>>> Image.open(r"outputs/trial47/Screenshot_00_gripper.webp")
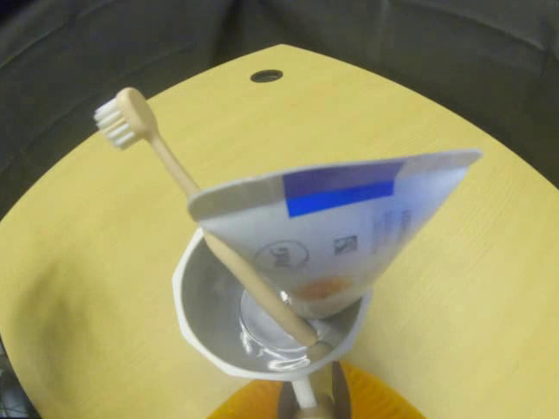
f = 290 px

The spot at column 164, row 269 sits 27cm from the camera.
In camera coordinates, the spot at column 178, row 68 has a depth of 86cm.
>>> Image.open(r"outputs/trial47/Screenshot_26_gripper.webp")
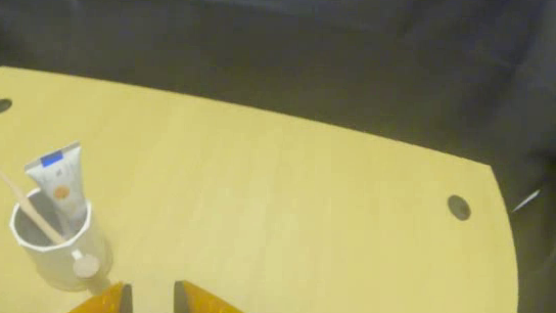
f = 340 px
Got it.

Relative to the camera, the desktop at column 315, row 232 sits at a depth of 46cm.
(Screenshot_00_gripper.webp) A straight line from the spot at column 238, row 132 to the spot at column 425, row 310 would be 33cm long.
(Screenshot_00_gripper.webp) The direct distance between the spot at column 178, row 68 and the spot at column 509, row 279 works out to 109cm.
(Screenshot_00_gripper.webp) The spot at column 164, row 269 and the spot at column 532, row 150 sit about 59cm from each other.
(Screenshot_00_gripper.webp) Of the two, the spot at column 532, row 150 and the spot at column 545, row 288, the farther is the spot at column 532, row 150.
